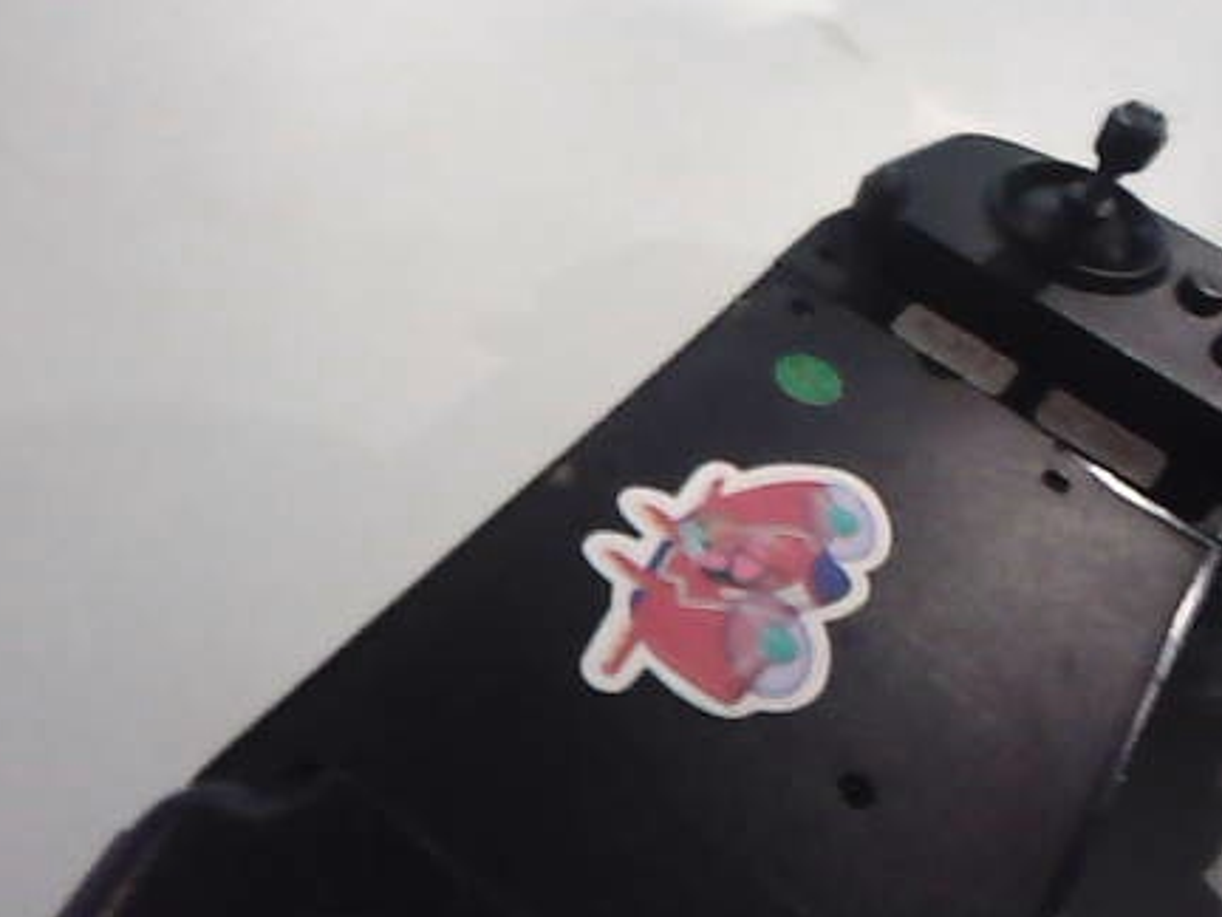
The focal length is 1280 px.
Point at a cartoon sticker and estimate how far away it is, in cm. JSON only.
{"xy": [742, 561], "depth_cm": 16.2}
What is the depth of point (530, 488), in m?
0.163
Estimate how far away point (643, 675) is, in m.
0.148
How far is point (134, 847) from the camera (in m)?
0.120
